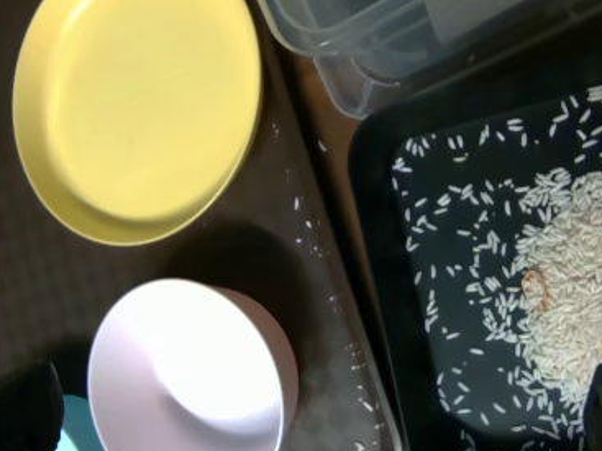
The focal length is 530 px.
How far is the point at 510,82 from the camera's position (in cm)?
24.3

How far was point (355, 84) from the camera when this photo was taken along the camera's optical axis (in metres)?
0.279

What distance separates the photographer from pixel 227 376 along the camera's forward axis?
31.0 centimetres

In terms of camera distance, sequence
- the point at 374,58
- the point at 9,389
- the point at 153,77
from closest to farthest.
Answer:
the point at 9,389, the point at 374,58, the point at 153,77

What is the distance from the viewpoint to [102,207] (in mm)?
344

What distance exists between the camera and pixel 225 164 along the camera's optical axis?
30.7 centimetres

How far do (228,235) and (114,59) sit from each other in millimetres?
139

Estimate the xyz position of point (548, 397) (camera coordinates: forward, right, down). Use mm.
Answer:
(244, 115, 80)

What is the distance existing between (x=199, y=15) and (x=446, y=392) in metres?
0.252

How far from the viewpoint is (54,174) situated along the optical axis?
1.156 feet

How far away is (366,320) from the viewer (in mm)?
280

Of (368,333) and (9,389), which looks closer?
(9,389)

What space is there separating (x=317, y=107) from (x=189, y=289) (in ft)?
0.397

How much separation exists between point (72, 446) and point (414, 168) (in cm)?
24.2

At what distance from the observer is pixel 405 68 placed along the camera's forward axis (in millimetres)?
263

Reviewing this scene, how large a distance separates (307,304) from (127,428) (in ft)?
0.412

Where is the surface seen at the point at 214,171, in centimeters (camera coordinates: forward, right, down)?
(31.1, -5.0, -3.2)

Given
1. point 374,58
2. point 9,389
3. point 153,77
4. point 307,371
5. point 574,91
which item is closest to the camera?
point 9,389

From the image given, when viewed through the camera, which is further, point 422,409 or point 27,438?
point 422,409

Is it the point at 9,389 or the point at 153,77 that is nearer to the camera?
the point at 9,389

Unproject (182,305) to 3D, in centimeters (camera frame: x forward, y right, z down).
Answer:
(30.8, -6.7, 4.6)

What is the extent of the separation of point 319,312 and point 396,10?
16.8cm

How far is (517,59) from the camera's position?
24.5cm
